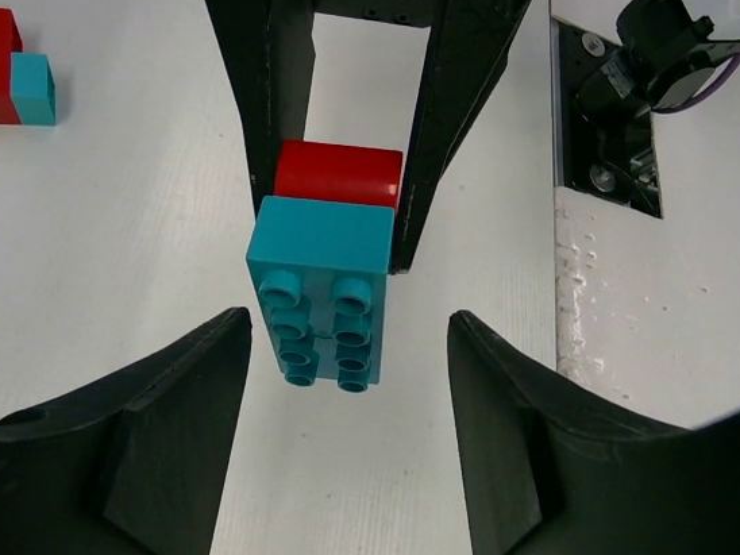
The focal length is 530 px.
(1) Exercise: find the lateral displacement from the fingertips to the cyan lego at <33, 84>.
A) 19.3 cm to the right B) 19.3 cm to the left
Solution: B) 19.3 cm to the left
(2) How far does the hand need to go straight ahead to be even with the cyan lego at <33, 84>?
A) 19.6 cm B) 30.8 cm C) 48.3 cm D) 12.5 cm
Solution: A) 19.6 cm
(3) To get my fingers lined up with the cyan-blue lego at <318, 253>, which way and how far do I move sideways?
Solution: 0.4 cm to the left
(4) how much left or right till im lined up with the red lego at <313, 170>
Solution: 0.7 cm to the left
(5) Looking down the gripper's axis, how far ahead of the tips is the red lego at <313, 170>?
Solution: 1.8 cm
